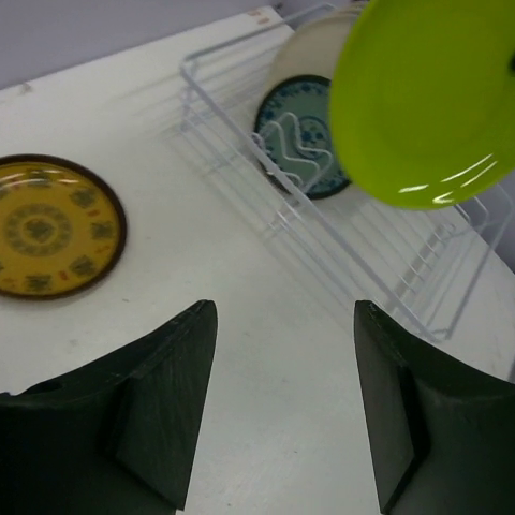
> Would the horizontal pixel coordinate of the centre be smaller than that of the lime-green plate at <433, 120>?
Yes
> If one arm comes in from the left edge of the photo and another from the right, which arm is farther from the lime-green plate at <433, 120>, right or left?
Left
